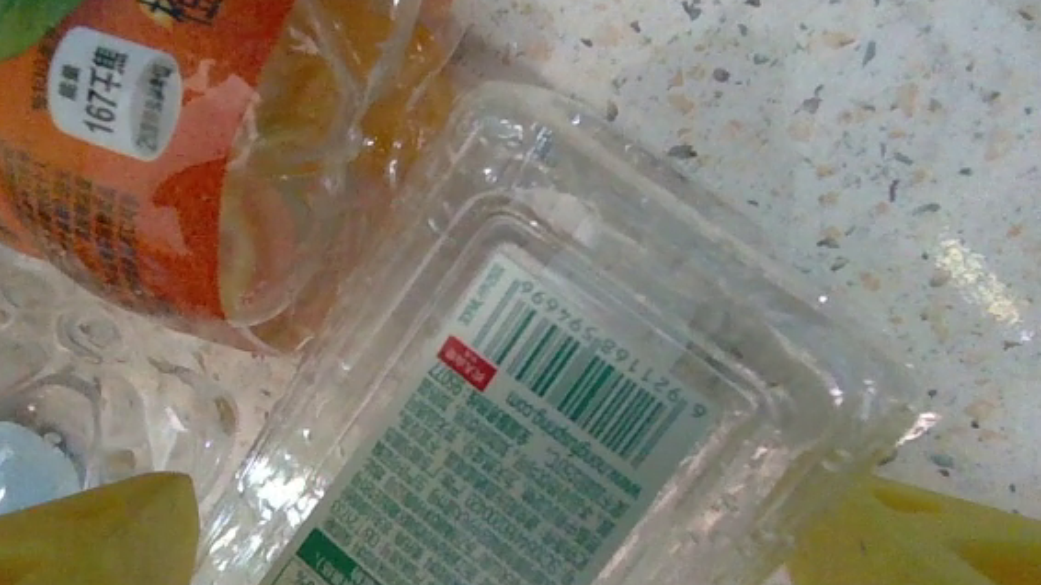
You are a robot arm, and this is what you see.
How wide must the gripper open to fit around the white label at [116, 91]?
Roughly 1.1 cm
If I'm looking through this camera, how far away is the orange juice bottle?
Roughly 6.9 cm
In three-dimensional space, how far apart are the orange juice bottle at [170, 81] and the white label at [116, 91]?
Roughly 0.6 cm
